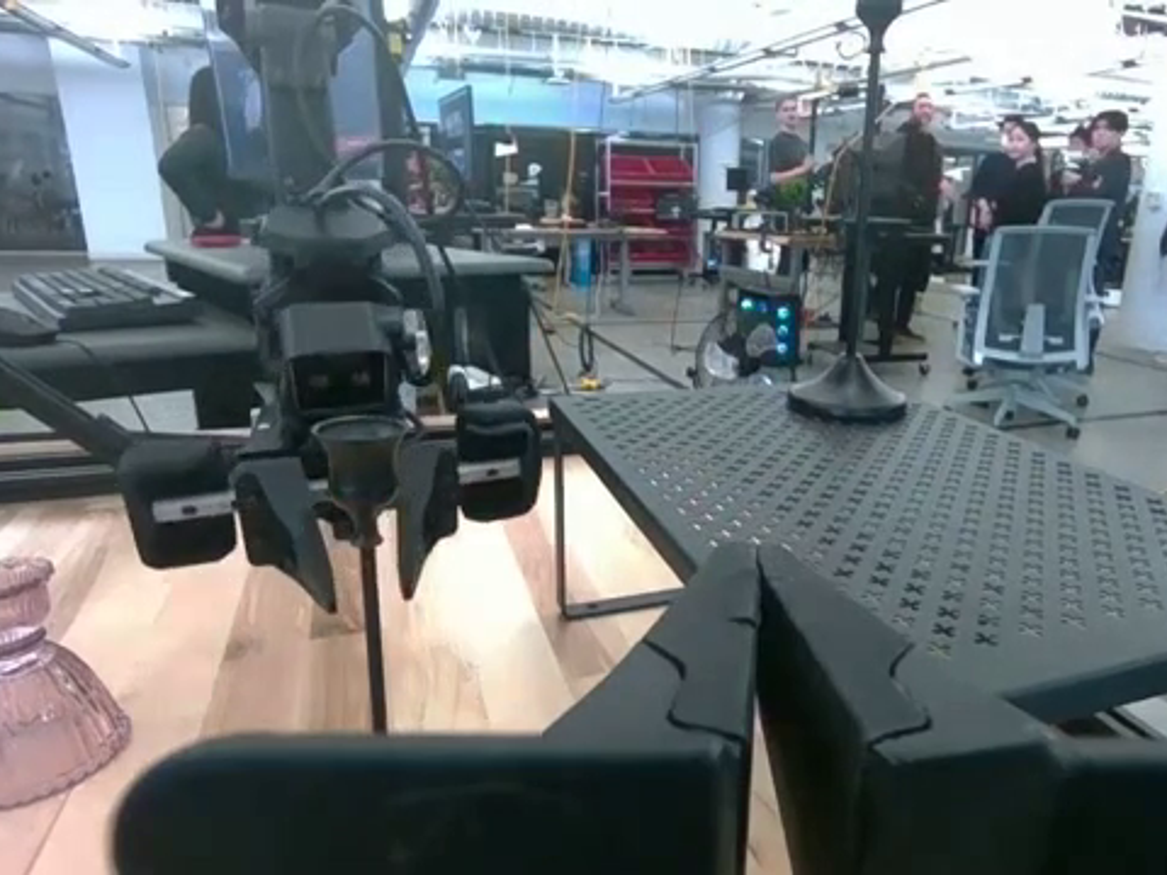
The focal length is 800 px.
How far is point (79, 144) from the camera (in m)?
4.183
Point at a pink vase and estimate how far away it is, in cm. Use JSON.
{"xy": [37, 727], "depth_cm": 33.5}
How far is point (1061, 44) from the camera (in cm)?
475.0
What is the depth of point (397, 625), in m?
0.468
